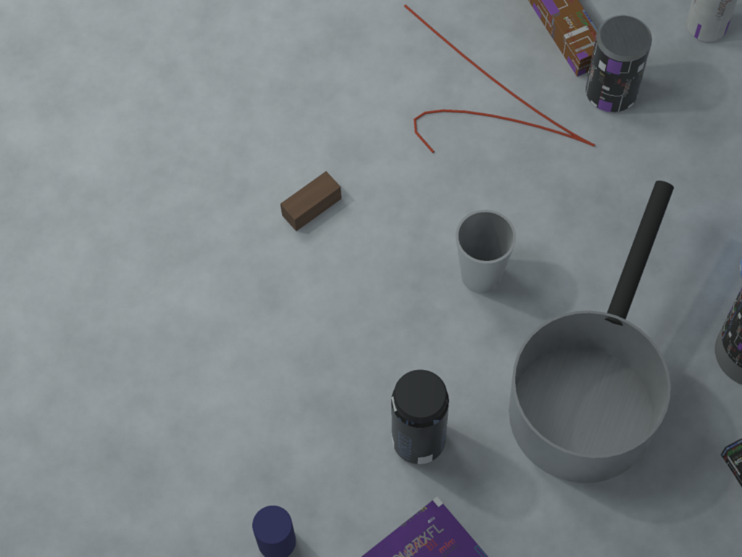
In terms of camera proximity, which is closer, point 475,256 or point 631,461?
point 631,461

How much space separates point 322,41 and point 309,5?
0.059 metres

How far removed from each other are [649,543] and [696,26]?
669 millimetres

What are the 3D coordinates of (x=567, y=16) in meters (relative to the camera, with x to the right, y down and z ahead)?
(0.248, -0.331, 1.852)

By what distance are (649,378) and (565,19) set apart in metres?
0.488

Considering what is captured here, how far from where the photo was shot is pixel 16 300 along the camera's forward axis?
173.8cm

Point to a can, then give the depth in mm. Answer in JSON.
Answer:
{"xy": [618, 63], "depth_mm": 1734}

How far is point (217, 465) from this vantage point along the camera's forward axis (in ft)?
5.399

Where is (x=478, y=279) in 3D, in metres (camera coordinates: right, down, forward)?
(0.124, 0.001, 1.687)

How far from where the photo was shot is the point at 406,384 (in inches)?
60.17

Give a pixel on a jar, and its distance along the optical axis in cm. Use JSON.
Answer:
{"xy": [419, 416], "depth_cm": 151.3}

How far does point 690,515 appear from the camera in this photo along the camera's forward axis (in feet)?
5.286

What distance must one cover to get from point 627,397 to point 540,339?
0.410 feet

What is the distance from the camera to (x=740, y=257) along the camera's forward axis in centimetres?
174.5

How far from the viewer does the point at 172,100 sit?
1.854 metres

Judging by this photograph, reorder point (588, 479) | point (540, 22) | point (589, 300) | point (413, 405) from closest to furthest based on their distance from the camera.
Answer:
1. point (413, 405)
2. point (588, 479)
3. point (589, 300)
4. point (540, 22)

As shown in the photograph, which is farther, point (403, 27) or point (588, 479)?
point (403, 27)

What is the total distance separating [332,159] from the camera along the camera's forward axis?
5.950 feet

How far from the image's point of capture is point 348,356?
1.700 metres
